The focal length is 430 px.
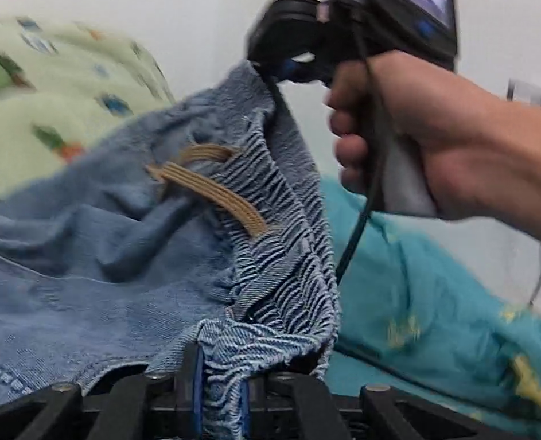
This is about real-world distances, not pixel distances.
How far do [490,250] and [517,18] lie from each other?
305 mm

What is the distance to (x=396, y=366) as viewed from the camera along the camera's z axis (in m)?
0.313

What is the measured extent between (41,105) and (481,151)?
534mm

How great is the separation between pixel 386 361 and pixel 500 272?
282 millimetres

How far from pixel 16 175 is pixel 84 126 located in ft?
0.404

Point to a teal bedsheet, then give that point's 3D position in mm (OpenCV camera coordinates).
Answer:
[440, 299], at (161, 71, 375)

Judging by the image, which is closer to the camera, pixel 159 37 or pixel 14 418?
pixel 14 418

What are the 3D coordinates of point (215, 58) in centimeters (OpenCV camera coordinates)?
(-15.0, -47.3, 117.3)

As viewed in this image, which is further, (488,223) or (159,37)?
(159,37)

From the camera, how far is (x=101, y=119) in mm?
555

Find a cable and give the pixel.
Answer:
(353,245)

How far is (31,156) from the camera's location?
0.453 metres

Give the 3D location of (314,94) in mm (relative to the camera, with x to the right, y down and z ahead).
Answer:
(90, -248, 821)

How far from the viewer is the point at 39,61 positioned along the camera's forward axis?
57.6cm

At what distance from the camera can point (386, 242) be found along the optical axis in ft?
1.658

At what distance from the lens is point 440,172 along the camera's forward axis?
7.89 inches

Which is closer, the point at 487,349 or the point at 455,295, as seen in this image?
the point at 487,349

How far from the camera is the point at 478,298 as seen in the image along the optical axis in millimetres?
388

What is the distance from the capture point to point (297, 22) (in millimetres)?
239
